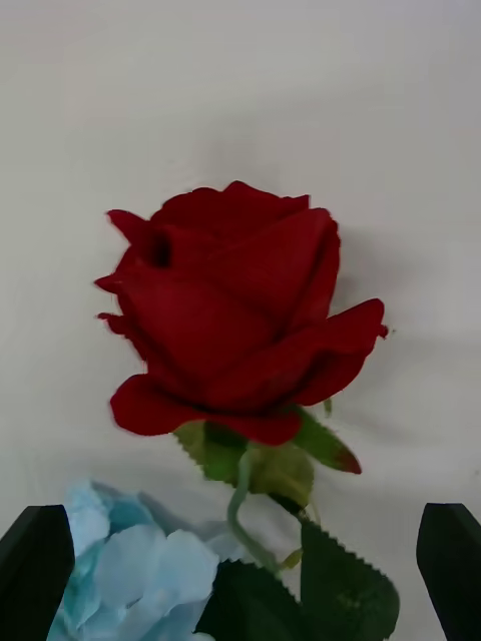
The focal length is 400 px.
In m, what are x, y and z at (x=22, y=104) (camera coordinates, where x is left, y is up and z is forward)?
(0.086, 0.088, 0.157)

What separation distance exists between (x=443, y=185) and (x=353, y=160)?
2.9cm

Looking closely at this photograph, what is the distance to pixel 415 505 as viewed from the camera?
0.155 metres

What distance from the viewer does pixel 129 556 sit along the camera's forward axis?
6.60 inches

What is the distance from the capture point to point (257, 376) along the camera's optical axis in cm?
9.9

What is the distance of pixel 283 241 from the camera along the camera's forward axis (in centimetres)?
9.7

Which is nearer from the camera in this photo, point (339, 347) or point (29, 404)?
point (339, 347)

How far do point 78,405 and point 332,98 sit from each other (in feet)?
0.555

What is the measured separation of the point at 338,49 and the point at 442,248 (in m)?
0.071

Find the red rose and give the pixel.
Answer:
[234,321]

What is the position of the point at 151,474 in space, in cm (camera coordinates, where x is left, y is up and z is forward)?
(4.0, -7.4, 19.0)

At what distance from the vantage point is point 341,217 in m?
0.135

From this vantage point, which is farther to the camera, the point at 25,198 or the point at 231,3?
the point at 25,198

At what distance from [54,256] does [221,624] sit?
0.543 feet

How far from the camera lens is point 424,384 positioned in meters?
0.142

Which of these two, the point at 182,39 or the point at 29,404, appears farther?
the point at 29,404

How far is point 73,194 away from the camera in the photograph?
16.2 cm

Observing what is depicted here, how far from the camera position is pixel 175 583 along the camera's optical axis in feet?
0.515

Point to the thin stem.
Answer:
(236,510)
